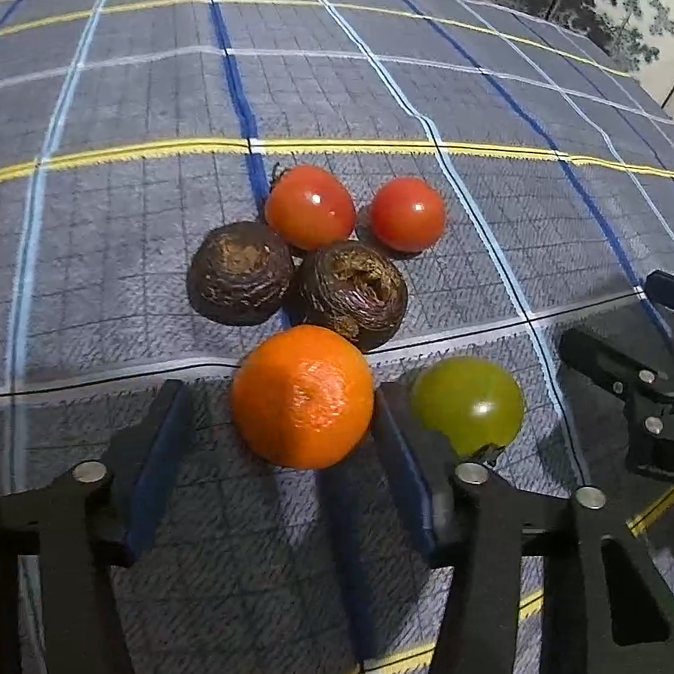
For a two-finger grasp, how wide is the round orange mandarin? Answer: 3.8 cm
